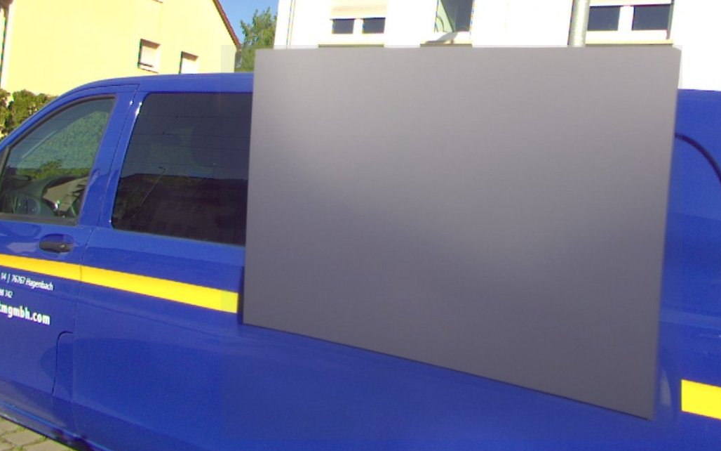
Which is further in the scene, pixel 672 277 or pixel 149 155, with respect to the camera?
pixel 149 155

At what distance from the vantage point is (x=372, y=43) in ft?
45.9

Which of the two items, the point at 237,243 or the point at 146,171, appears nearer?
the point at 237,243

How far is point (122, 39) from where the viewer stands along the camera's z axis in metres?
24.6

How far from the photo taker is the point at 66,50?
23.2m

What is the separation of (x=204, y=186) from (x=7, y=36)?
73.6 feet

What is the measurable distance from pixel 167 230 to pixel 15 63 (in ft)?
72.3

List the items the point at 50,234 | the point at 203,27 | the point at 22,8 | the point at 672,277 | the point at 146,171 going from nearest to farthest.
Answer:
1. the point at 672,277
2. the point at 146,171
3. the point at 50,234
4. the point at 22,8
5. the point at 203,27

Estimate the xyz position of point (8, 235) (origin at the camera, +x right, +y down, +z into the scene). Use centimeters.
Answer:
(-160, 4, 330)

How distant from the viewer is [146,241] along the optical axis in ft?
9.01

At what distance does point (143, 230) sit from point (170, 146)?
0.36 meters

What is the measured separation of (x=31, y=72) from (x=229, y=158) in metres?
22.6

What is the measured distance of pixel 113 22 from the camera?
79.7 feet

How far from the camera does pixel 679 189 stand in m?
1.74

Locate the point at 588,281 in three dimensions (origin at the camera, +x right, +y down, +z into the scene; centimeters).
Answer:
(61, 14, 181)

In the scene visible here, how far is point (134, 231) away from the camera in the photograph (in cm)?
278

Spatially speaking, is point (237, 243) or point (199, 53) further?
point (199, 53)

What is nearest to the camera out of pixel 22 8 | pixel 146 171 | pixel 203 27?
pixel 146 171

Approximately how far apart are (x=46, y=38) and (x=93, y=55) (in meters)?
1.64

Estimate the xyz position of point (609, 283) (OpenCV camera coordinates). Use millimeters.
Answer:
(644, 143, 1747)

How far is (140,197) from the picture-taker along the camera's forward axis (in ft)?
9.68

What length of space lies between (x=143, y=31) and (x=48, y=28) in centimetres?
350

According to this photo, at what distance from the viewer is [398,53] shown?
1368cm
